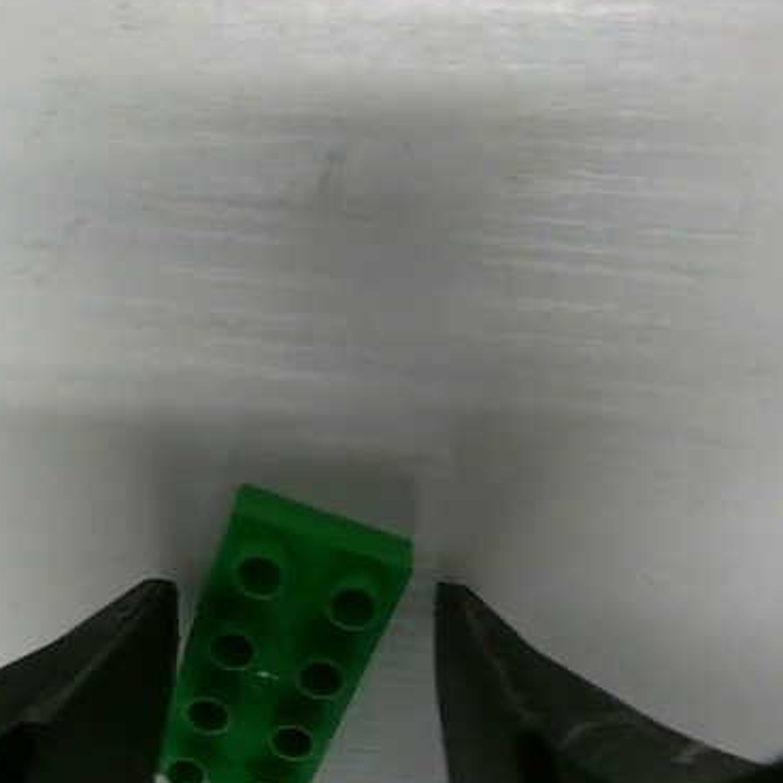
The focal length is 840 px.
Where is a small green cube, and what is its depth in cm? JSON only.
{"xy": [307, 584], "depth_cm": 14.1}
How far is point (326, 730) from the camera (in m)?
0.155
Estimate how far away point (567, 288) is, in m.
0.123
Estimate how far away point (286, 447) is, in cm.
13.9
